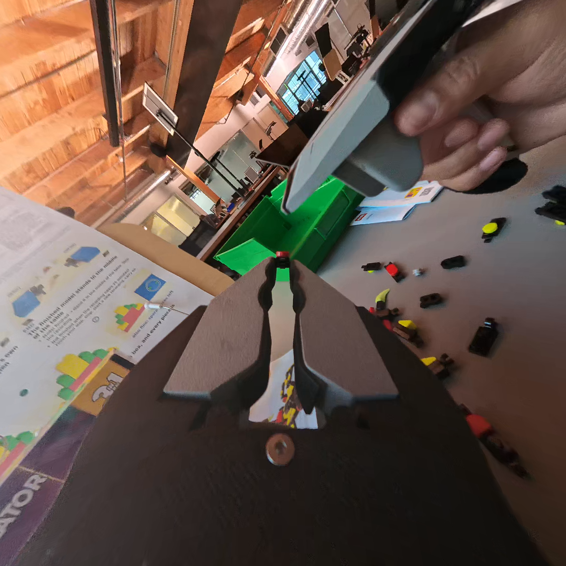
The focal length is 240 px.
the grey table at pixel (x=505, y=398) depth (inches) = 4.4
front-most of the open paper booklet at pixel (x=398, y=205), point (x=79, y=124) = open paper booklet at pixel (x=398, y=205)
range point (x=53, y=480) to the grey table at pixel (x=505, y=398) (inches) = 10.4
deeper object, point (x=384, y=75) vs point (x=35, y=411) = point (x=35, y=411)
